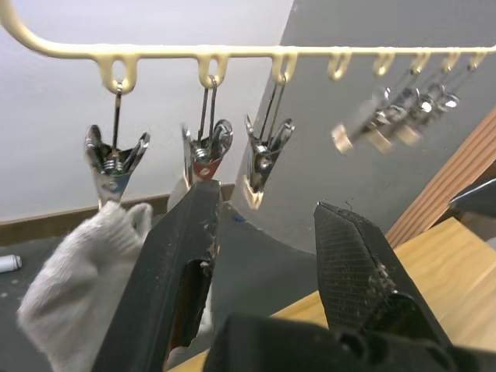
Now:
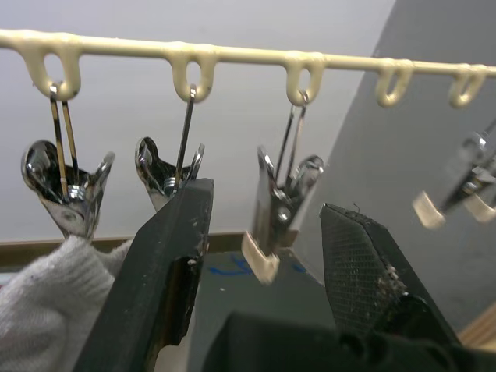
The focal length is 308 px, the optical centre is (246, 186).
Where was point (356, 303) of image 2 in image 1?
on the gripper
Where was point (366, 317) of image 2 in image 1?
on the gripper
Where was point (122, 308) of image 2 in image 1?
on the gripper
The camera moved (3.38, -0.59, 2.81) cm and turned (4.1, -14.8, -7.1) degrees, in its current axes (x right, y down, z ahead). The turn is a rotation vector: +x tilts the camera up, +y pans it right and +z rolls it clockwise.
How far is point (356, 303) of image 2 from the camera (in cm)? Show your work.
In image 1: it moves with the camera, so can't triangulate
Depth by eye ≈ 7.5 cm
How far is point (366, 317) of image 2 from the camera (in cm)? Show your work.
In image 1: it moves with the camera, so can't triangulate
Depth by eye ≈ 7.1 cm
